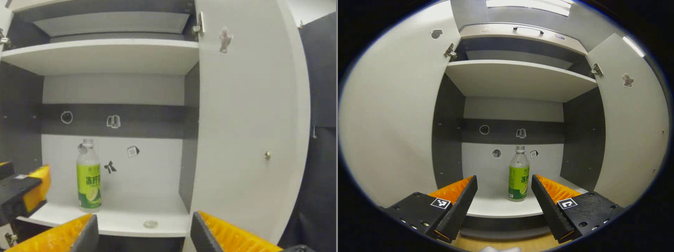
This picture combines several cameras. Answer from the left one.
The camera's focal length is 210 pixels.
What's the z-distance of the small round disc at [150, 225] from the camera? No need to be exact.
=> Approx. 43 centimeters.
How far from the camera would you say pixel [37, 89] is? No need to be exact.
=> Approx. 57 centimeters.
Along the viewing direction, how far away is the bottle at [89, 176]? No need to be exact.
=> Approx. 47 centimeters.
